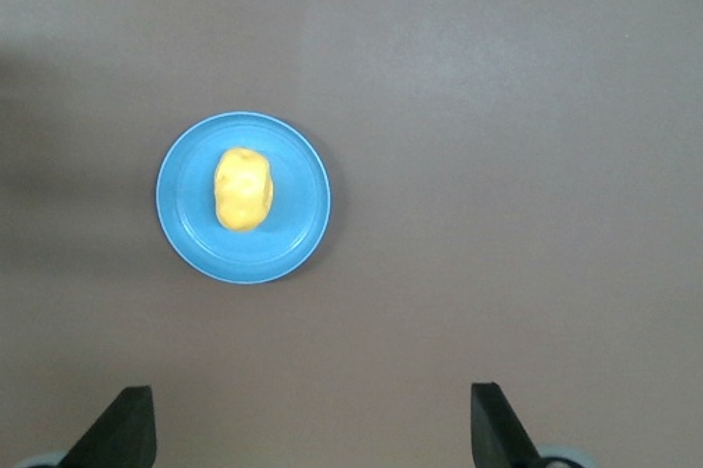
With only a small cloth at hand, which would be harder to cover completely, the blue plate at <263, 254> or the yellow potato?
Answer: the blue plate
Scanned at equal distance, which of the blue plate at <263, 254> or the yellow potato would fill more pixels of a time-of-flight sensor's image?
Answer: the blue plate
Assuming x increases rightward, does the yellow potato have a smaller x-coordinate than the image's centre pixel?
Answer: yes
